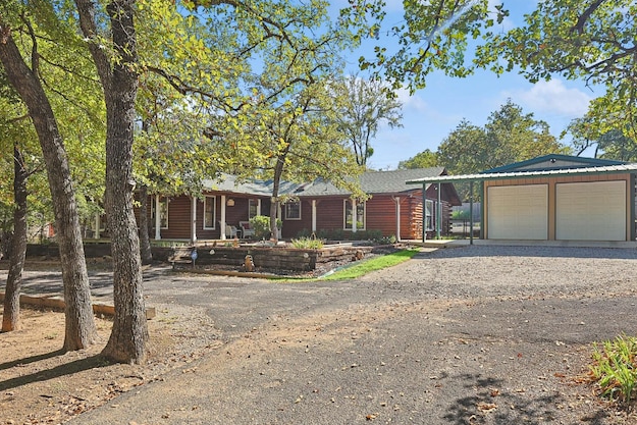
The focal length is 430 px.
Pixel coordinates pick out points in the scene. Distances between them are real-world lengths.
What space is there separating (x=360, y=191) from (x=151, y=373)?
42.0 feet

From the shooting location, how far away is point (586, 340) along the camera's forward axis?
4956mm

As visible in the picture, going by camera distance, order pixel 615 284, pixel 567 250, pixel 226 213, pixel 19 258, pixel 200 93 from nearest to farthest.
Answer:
pixel 200 93 → pixel 19 258 → pixel 615 284 → pixel 567 250 → pixel 226 213

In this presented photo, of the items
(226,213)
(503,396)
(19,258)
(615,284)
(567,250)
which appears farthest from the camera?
(226,213)

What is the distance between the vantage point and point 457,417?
10.9ft

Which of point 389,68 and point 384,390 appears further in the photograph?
point 389,68

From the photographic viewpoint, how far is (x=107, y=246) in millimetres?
17655

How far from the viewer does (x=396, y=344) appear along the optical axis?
510 centimetres

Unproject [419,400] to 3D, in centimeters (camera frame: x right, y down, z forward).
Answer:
(86, 159, 366)

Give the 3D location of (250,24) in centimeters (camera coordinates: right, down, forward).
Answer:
(-105, -288, 660)

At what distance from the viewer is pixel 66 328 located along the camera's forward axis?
549 centimetres

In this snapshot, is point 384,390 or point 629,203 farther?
point 629,203

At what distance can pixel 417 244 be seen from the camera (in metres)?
18.9

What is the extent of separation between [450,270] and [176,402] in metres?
9.45

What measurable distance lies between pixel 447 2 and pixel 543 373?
12.8 feet

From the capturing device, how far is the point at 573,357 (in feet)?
14.6

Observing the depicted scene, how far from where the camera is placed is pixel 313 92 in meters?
15.0

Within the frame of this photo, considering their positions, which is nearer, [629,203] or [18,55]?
[18,55]

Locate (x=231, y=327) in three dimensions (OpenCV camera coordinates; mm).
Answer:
(-1315, 1748, 6520)

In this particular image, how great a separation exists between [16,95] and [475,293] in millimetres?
8695

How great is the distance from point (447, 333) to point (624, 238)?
51.5 feet

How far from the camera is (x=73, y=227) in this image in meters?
5.26

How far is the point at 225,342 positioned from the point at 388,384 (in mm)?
2577
